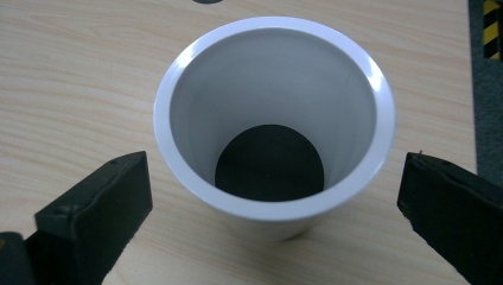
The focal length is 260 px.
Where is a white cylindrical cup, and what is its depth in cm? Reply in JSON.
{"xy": [274, 70], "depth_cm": 13.9}
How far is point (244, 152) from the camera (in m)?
0.178
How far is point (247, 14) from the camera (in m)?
0.257
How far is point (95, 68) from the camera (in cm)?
23.6
